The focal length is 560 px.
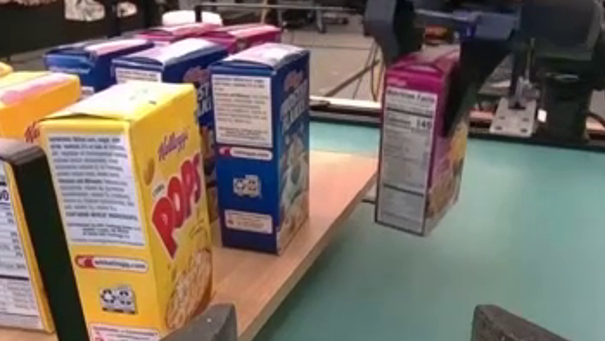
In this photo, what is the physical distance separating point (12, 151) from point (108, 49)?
247 mm

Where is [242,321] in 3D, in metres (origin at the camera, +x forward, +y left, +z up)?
(0.304, 0.033, -0.084)

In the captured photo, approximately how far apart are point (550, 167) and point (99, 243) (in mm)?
532

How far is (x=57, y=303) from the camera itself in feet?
0.553

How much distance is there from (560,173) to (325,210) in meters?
0.318

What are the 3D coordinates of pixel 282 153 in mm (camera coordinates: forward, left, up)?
(352, 12, 10)

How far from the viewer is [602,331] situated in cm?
35.8

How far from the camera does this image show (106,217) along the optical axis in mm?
239

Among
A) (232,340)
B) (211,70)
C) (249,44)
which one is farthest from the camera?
(249,44)

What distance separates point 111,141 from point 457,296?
276 millimetres

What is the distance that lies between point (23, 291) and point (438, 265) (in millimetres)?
296

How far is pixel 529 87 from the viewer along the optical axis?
756mm

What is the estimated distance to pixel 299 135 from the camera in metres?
0.384

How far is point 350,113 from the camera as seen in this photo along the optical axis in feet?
2.698

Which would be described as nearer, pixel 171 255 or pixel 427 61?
pixel 171 255

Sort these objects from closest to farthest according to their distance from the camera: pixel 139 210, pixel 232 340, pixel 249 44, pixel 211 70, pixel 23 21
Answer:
pixel 232 340 → pixel 139 210 → pixel 211 70 → pixel 249 44 → pixel 23 21

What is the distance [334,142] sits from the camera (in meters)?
0.710

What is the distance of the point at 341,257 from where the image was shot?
17.87 inches

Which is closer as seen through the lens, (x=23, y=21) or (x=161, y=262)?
(x=161, y=262)

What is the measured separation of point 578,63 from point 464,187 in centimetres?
21.9

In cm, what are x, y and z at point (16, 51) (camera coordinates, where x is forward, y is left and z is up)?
(478.6, 238.7, 98.3)

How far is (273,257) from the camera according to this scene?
14.46 inches

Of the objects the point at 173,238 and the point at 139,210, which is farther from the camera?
the point at 173,238
